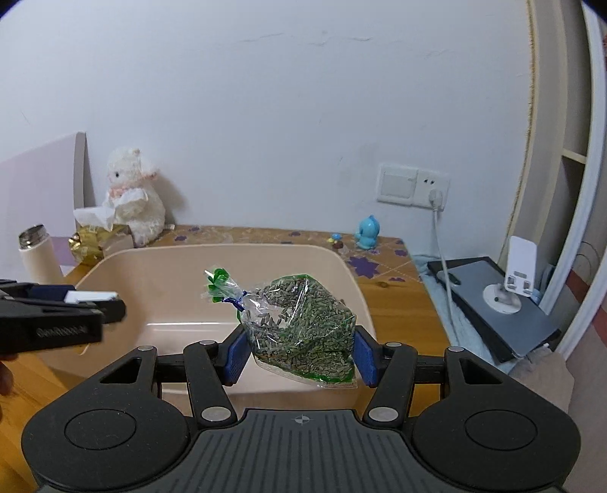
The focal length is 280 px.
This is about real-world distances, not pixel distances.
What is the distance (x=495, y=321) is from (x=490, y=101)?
1.611 feet

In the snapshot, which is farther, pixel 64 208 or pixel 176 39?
pixel 64 208

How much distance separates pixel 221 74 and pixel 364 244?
1.599 feet

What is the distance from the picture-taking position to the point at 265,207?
646mm

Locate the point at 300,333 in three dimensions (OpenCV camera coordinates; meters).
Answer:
(-0.001, 0.030, 0.123)

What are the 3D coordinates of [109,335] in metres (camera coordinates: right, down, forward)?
(-0.238, 0.086, 0.283)

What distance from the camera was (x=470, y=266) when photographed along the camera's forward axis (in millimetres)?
603

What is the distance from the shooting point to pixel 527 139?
19.21 inches

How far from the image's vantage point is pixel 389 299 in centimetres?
44.4

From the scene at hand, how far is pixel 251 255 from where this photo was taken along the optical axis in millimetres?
333

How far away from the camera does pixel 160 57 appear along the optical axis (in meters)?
0.46

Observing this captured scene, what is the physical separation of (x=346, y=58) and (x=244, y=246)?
0.45 metres

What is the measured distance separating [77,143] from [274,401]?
80.7 centimetres

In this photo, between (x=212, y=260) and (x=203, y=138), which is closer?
(x=212, y=260)

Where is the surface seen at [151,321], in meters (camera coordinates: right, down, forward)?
(-0.213, 0.078, 0.356)

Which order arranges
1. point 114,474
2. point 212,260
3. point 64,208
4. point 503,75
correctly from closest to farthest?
point 114,474
point 212,260
point 503,75
point 64,208

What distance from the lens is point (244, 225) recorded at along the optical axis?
0.67m

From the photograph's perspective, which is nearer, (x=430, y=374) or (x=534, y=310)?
(x=430, y=374)

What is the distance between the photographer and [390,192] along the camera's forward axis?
603 mm

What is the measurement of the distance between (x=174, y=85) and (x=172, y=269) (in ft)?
1.52

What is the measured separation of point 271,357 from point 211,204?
0.60m

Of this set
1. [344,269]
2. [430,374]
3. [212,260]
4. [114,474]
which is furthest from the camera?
[212,260]

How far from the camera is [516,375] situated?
35.8 centimetres
